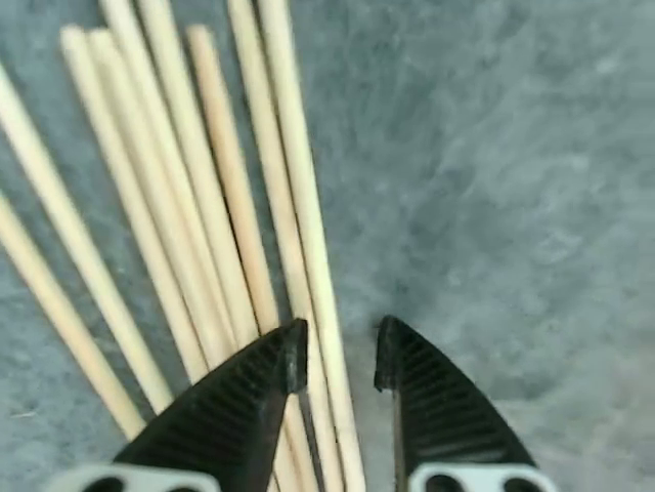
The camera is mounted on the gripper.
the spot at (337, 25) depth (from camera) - 10.2cm
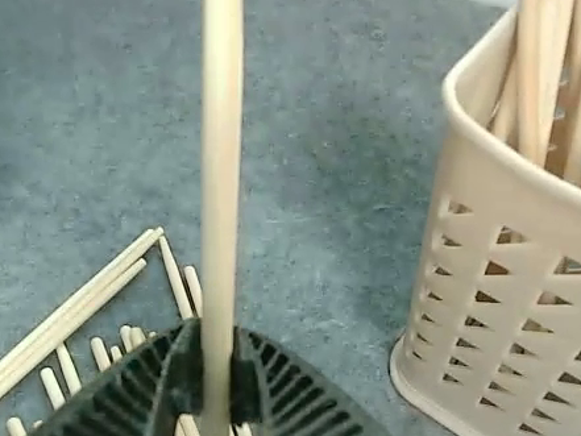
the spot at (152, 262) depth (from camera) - 30.7cm
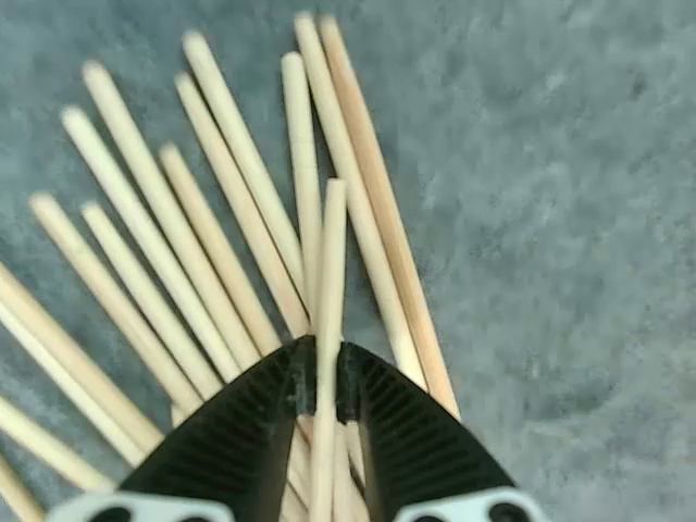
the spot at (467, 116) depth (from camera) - 11.6cm
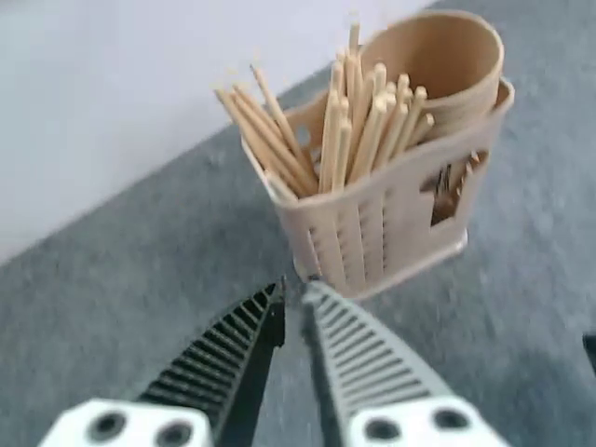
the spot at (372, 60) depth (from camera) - 24.4cm
